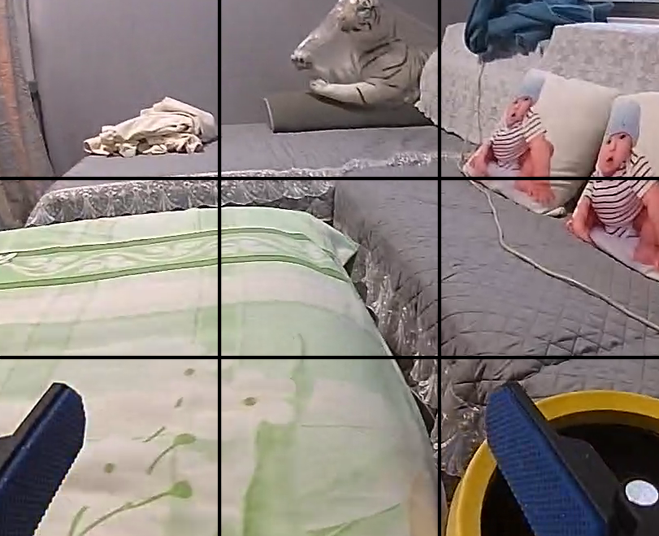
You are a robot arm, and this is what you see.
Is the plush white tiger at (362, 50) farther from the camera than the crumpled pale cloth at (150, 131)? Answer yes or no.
Yes.
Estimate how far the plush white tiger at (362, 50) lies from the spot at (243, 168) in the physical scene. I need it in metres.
0.96
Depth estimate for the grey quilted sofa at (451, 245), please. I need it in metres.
0.92
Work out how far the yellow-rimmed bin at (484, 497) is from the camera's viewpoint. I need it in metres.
0.29
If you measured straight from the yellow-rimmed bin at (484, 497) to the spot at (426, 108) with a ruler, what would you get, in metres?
2.09
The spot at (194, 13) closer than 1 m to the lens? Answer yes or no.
No.
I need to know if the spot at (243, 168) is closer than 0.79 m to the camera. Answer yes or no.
No.
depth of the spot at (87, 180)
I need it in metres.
1.46
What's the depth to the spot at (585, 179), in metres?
1.08
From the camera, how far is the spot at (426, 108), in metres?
2.16
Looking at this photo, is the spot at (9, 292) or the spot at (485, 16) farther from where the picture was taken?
spot at (485, 16)
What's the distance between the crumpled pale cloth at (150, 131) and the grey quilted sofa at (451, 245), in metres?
1.33
